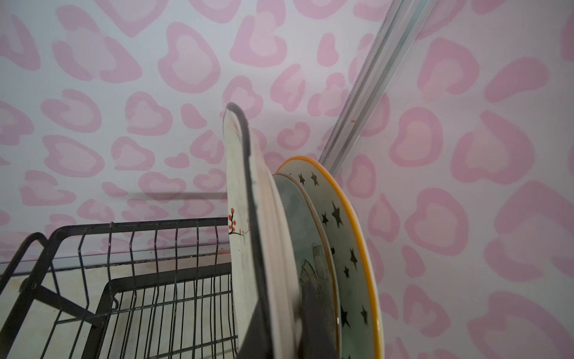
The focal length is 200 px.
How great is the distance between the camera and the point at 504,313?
180 millimetres

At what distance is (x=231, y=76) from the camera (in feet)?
0.870

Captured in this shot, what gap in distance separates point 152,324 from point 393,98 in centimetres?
54.5

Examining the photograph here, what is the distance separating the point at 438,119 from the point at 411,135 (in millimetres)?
35

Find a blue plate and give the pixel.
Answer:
[295,236]

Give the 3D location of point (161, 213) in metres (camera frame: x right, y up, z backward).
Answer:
(-0.252, -0.062, -0.409)

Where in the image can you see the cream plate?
[242,248]

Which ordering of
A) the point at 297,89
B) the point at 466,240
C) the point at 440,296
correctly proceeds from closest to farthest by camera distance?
1. the point at 466,240
2. the point at 440,296
3. the point at 297,89

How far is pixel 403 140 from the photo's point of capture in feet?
0.886

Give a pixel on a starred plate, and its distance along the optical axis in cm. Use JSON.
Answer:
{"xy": [344, 242], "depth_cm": 14.4}

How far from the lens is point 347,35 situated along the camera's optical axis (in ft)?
0.860

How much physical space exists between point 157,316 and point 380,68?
54.7cm

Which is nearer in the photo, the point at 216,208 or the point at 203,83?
the point at 203,83

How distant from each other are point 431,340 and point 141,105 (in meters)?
0.454

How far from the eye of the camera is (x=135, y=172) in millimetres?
331

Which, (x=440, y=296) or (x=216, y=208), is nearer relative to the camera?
(x=440, y=296)

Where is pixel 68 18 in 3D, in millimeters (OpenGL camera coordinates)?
(-214, 151, -198)

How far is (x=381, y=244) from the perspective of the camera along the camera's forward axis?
0.305 meters

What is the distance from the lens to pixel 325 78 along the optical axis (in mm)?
295

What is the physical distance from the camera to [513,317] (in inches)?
6.88
